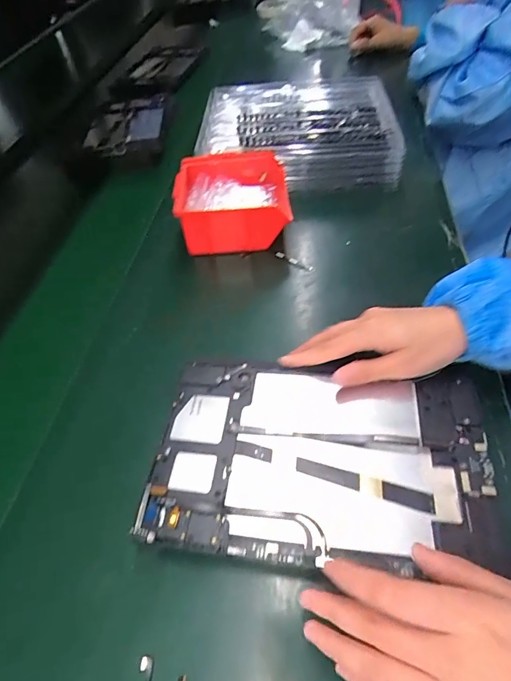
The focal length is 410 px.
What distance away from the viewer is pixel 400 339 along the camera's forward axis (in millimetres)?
327

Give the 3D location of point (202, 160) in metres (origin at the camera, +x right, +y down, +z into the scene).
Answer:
(-0.069, -0.232, 0.531)

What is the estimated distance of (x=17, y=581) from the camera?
0.978 feet

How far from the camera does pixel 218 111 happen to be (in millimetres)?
631

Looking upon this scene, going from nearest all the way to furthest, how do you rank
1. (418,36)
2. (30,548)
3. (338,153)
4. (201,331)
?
(30,548) → (201,331) → (338,153) → (418,36)

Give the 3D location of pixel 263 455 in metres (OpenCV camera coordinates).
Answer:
(0.006, 0.088, 0.314)

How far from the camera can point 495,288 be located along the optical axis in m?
0.321

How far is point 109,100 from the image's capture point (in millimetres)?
801

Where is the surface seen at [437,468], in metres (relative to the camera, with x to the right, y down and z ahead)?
(0.132, 0.092, 0.297)

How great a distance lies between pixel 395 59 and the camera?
2.834 feet

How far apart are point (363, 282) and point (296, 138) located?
0.765 feet

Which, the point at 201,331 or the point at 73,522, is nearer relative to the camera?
the point at 73,522

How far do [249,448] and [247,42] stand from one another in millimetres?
1174

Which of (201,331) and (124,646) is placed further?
(201,331)

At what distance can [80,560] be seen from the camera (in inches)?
12.25

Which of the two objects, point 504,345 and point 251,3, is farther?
point 251,3

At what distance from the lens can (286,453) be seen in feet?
1.249

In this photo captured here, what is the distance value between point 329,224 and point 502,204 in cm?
46.6

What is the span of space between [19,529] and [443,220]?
55.1cm

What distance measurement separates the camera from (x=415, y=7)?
1283 millimetres

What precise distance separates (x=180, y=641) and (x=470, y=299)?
1.063 ft

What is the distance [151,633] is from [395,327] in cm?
28.1

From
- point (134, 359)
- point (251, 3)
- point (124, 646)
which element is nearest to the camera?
point (124, 646)
